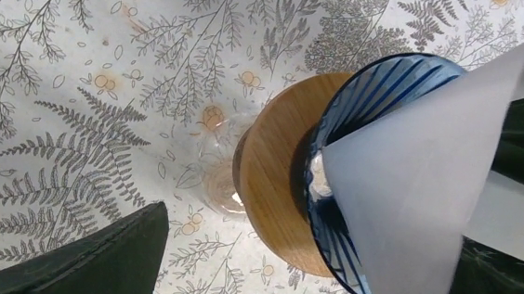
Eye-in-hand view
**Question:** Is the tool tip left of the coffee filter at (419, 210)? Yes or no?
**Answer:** yes

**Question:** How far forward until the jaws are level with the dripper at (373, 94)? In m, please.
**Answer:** 0.037m

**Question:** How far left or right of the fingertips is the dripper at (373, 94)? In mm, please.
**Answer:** right: 35mm

